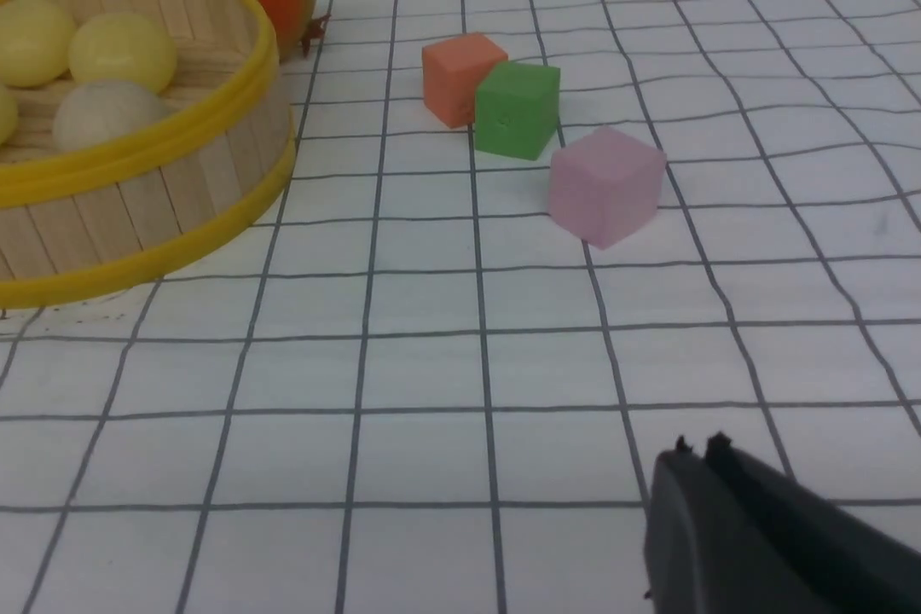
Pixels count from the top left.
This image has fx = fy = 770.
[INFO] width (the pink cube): 5.4 cm.
